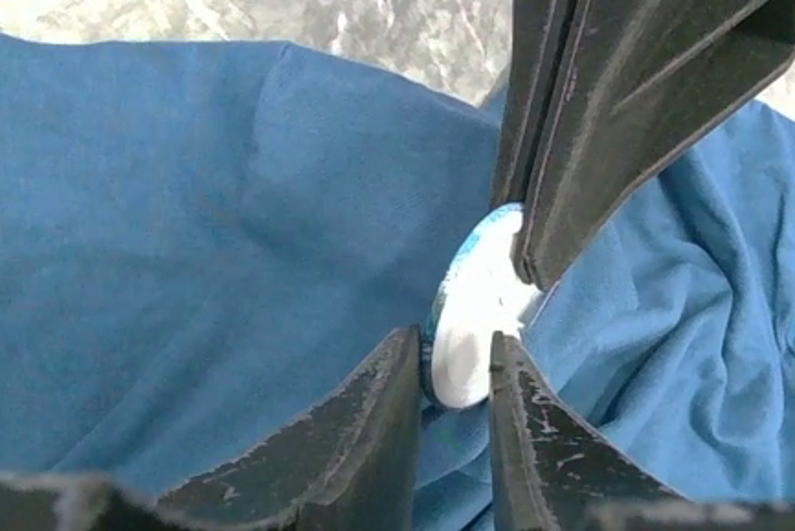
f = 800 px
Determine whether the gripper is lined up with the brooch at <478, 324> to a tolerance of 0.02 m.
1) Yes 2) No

1)

